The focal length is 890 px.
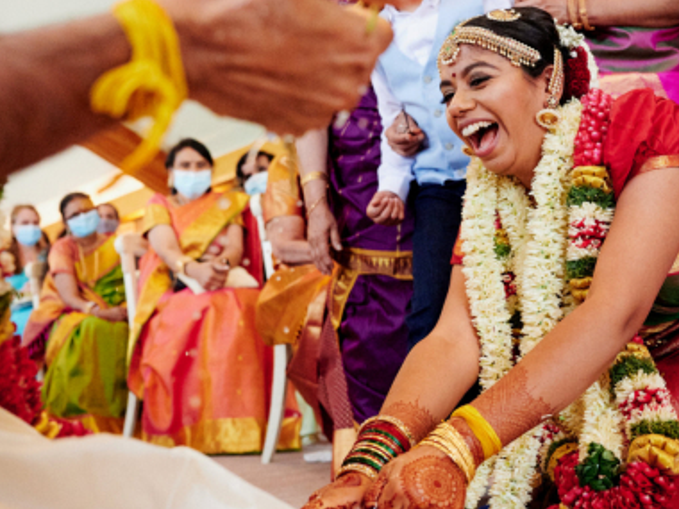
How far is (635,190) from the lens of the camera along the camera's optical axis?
1.76m

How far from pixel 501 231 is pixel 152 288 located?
3500 millimetres

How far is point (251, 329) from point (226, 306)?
21cm

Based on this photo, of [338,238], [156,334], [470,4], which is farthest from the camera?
[156,334]

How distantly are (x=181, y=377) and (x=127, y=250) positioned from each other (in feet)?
3.11

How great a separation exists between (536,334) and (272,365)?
3053 millimetres

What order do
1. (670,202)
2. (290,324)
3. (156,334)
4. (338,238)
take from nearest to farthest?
(670,202) → (338,238) → (290,324) → (156,334)

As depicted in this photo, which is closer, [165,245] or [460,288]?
[460,288]

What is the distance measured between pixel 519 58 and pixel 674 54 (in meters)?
0.81

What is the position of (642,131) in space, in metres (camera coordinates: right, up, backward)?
(0.63, 0.26, -1.80)

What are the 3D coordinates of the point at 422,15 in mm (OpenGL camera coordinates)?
(260, 751, -2753)

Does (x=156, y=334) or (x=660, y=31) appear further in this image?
(x=156, y=334)

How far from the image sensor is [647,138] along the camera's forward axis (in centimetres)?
179

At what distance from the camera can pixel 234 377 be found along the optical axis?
4795mm

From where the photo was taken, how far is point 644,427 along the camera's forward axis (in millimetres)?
1749

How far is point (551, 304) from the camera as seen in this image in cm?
193

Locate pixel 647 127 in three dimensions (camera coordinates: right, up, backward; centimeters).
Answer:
(64, 26, -180)

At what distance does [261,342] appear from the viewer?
4.85m

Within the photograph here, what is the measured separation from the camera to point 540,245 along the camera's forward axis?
6.41 feet

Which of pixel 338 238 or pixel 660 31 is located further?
pixel 338 238

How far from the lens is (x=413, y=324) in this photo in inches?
106

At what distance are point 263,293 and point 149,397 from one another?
1.06 m

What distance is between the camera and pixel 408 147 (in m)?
2.80
